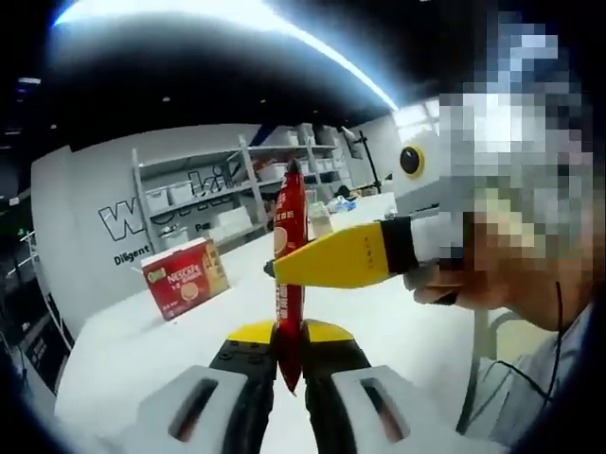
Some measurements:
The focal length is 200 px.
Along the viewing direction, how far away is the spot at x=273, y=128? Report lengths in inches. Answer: 152 in.
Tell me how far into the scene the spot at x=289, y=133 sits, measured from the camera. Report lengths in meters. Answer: 3.33 m.
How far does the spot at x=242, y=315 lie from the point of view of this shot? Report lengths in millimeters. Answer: 421 mm.
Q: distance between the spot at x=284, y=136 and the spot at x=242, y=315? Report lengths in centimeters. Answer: 351 cm.
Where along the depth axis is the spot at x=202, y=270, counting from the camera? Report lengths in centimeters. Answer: 55 cm.
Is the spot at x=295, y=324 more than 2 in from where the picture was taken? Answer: Yes.
